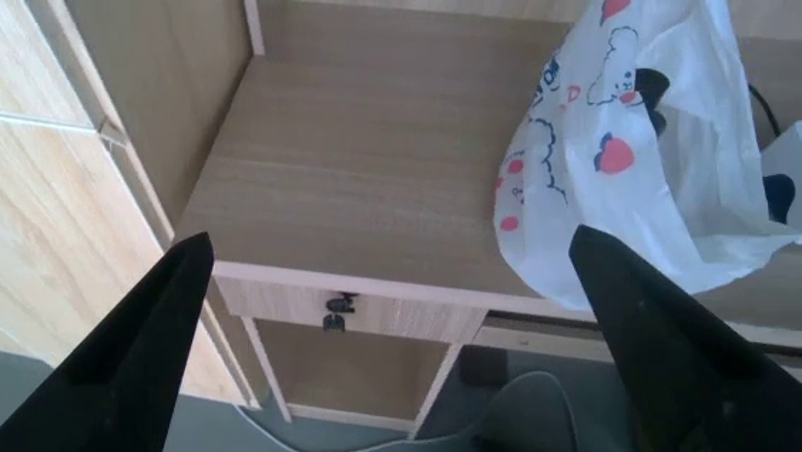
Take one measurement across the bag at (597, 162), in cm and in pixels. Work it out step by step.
Real span ~ 25.2 cm
Edge pixels: (495, 197), (751, 111)
Span in pixels = sqrt((751 - 495)**2 + (197 - 111)**2) = 270 px
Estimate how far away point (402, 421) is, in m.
0.973
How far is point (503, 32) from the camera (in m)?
0.675
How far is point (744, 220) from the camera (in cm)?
44.3
